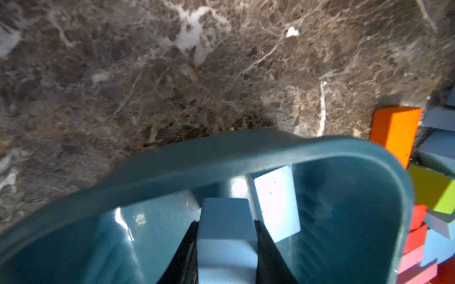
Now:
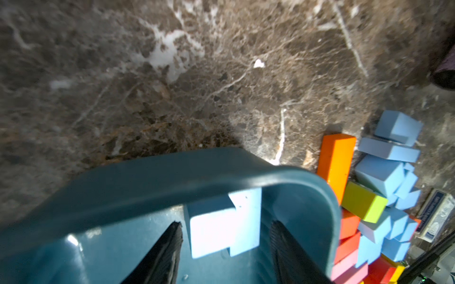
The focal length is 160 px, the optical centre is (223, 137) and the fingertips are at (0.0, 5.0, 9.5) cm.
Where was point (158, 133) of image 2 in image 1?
[189, 118]
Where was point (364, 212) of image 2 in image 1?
[434, 200]
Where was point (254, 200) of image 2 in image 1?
[286, 184]
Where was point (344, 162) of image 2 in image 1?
[404, 140]
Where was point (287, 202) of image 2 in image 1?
[335, 185]
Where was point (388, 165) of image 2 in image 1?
out of view
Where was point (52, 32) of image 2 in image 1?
[89, 28]
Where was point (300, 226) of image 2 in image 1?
[350, 214]
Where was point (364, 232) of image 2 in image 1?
[432, 225]
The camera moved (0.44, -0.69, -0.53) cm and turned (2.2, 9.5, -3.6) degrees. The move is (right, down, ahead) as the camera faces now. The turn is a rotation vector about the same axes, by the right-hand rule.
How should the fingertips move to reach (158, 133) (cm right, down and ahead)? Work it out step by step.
Match in image 1: (189, 118)
Lens distortion: small, but non-square pixels can throw off triangulation
Depth by eye ≈ 10.5 cm
Right of the camera = (x - centre x) × depth / focal length = (158 - 223) × 10.5 / 160 = -4.3 cm
Down from the camera = (y - centre y) × depth / focal length = (133 - 137) × 10.5 / 160 = -0.3 cm
Offset = (right, down, depth) - fingertips = (-4.3, -0.3, 10.5) - (0.0, 5.0, 9.5) = (-4.3, -5.3, 1.0) cm
Between the fingers? no
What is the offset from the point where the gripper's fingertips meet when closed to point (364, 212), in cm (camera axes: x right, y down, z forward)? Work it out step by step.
Match in image 1: (434, 200)
Lens distortion: small
With the camera's turn undone = (434, 200) rotated by (-2.2, -9.5, 3.6) degrees = (373, 206)
Parallax in x = 373 - 364 = 9 px, too small to triangulate
Depth by eye ≈ 17.8 cm
Right of the camera ≈ 15.7 cm
Down from the camera ≈ 7.8 cm
Offset = (right, down, depth) - fingertips = (15.7, 7.8, 17.8) - (0.0, 5.0, 9.5) = (15.7, 2.8, 8.3) cm
Between the fingers? no
